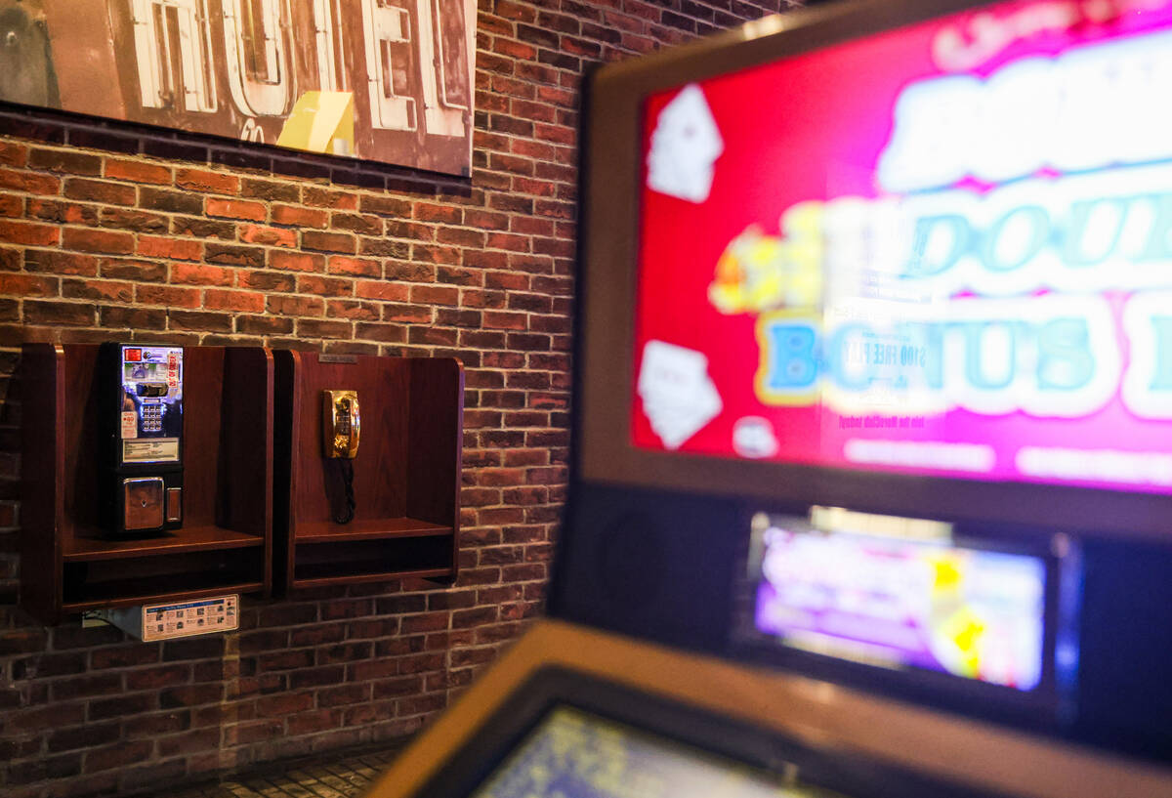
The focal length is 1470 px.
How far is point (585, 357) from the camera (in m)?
2.268
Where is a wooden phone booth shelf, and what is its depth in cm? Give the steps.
Location: (83, 486)
Endpoints: (22, 538), (271, 430)
Size in pixels = √((271 - 22)² + (538 - 430)²) = 271 px
Actual size ≈ 74.6 cm
Distance from the camera = focal length × actual size / size in pixels = 1470 × 74.6 / 271 = 404.7 cm
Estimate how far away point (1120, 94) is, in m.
1.959
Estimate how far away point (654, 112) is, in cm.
222.2
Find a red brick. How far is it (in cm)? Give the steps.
Location: (117, 755)
Endpoints: (86, 763), (152, 745)
Size in pixels = √((152 - 86)² + (763 - 745)²) = 68 px
Actual size ≈ 19.5 cm
Distance from the camera = focal length × actual size / size in pixels = 1470 × 19.5 / 68 = 421.5 cm
